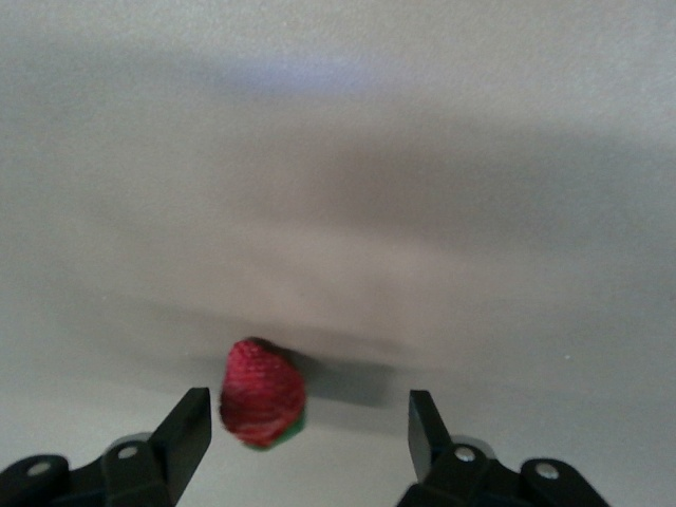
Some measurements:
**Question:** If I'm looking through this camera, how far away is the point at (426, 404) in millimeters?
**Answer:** The camera is 138 mm from the point at (426, 404).

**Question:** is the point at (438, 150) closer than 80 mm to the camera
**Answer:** No

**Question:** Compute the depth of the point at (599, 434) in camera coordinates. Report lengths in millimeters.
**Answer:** I'd say 167 mm.

